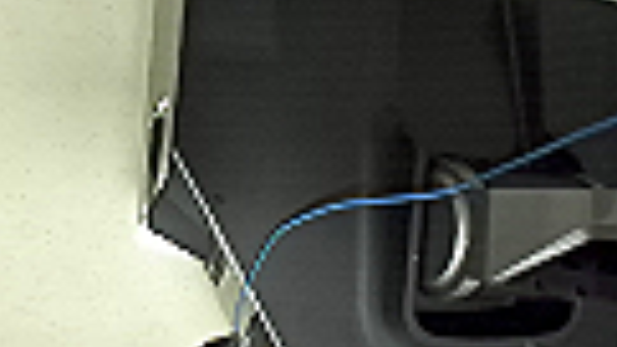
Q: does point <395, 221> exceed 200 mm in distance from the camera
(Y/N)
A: Y
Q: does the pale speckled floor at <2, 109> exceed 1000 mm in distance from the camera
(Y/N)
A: N
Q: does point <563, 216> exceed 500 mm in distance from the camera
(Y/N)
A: N
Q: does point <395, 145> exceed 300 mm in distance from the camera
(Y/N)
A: Y
